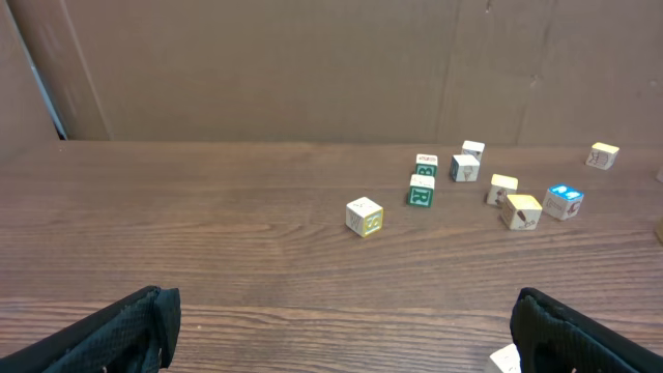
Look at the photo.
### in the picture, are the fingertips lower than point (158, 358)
No.

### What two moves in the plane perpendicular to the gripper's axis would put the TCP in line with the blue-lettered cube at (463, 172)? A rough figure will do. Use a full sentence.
To center the blue-lettered cube at (463, 172) on the tool axis, the gripper moves 19 centimetres to the right and 12 centimetres down.

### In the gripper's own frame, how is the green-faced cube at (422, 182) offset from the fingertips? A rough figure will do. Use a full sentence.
The fingertips will meet the green-faced cube at (422, 182) after a gripper-frame move of 11 centimetres to the right, 11 centimetres down and 32 centimetres forward.

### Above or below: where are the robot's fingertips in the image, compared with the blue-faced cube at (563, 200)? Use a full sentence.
The robot's fingertips appear below the blue-faced cube at (563, 200) in the image.

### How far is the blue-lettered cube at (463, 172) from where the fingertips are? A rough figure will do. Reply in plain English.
Straight-line range from the fingertips to the blue-lettered cube at (463, 172): 43 centimetres.

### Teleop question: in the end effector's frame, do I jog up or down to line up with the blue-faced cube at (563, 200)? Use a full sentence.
In gripper coordinates, pointing straight at the blue-faced cube at (563, 200) requires the gripper to move down.

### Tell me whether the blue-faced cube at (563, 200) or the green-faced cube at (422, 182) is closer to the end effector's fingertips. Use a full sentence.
The fingertips lie closer to one of the blue-faced cube at (563, 200) and the green-faced cube at (422, 182): the green-faced cube.

